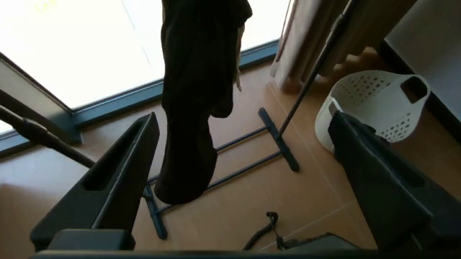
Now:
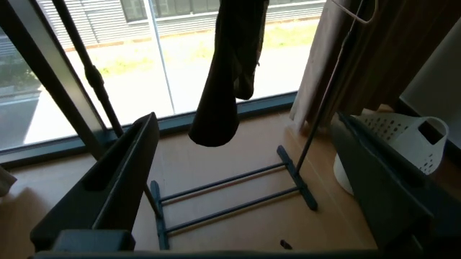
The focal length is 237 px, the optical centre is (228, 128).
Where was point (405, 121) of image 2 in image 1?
[389, 78]
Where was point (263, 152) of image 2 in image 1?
[244, 117]
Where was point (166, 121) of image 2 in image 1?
[136, 92]
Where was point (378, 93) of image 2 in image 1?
[363, 38]
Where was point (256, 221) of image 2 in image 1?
[242, 190]
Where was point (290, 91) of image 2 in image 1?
[271, 39]
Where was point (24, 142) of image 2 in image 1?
out of view
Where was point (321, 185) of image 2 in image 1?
[303, 146]
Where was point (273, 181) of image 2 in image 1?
[256, 147]
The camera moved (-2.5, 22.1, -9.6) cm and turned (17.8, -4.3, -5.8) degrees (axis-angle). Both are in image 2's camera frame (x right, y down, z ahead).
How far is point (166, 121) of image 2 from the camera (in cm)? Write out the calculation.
In image 1: (136, 92)
Lens distortion: small
Without the rotation = (136, 92) rotated by (-17.8, 4.3, 5.8) degrees = (157, 158)
Disparity in y = 158 - 121 = 37 px
Pixels from centre = 158 - 128 = 30 px
Depth = (focal length * move down - pixels from centre * move ahead) / disparity = (237 * 22.1 - 30 * (-9.6)) / 37 = (5237.7 - (-288)) / 37 = 5525.7 / 37 = 149.3 cm
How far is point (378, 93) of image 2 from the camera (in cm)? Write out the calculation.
In image 1: (363, 38)
Lens distortion: small
Without the rotation = (363, 38) rotated by (-17.8, 4.3, 5.8) degrees = (384, 128)
Disparity in y = 128 - 93 = 35 px
Pixels from centre = 128 - 128 = 0 px
Depth = (focal length * move down - pixels from centre * move ahead) / disparity = (237 * 22.1 - 0 * (-9.6)) / 35 = (5237.7 - 0) / 35 = 5237.7 / 35 = 149.6 cm
